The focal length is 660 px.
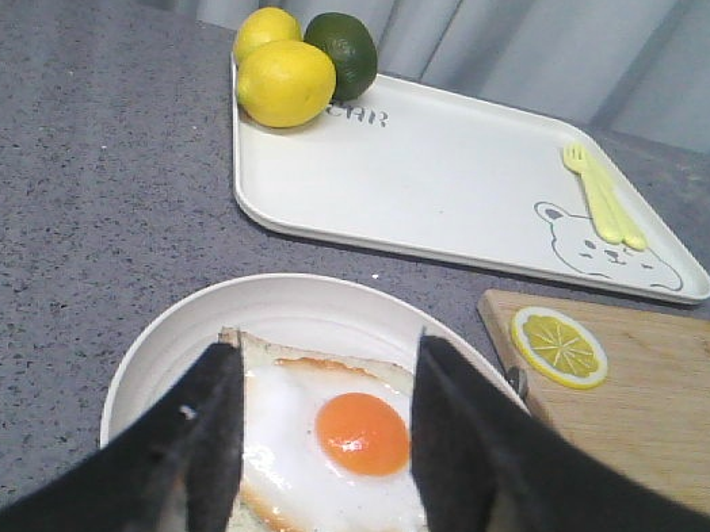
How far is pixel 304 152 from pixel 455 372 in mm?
403

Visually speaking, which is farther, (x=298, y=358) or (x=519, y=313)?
(x=519, y=313)

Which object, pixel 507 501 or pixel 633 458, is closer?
pixel 507 501

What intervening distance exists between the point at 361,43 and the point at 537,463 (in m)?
0.506

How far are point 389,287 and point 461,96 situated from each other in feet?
1.004

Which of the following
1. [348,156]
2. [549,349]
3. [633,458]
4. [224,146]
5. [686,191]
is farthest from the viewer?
[686,191]

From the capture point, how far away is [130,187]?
396 millimetres

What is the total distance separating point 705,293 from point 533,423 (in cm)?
49.2

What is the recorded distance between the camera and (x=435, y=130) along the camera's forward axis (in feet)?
1.955

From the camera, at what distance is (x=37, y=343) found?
0.294 metres

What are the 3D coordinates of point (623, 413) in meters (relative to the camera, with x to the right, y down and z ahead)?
(0.144, 0.078, 0.370)

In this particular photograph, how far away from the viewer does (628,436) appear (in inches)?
14.07

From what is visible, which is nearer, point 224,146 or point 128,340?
point 128,340

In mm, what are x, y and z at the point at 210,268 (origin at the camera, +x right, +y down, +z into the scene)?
(-80, 2, 368)

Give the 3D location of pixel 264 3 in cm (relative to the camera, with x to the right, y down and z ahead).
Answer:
(-9.0, -26.1, 64.6)

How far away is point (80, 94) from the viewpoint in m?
0.454

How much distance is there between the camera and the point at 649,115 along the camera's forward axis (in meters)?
0.826

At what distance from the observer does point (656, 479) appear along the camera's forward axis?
341 millimetres

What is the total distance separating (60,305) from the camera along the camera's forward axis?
31.4 centimetres

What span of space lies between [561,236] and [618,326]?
0.114m

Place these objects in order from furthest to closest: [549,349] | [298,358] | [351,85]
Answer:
1. [351,85]
2. [549,349]
3. [298,358]

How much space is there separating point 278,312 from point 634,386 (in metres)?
0.208

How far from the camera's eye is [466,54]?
0.710 metres
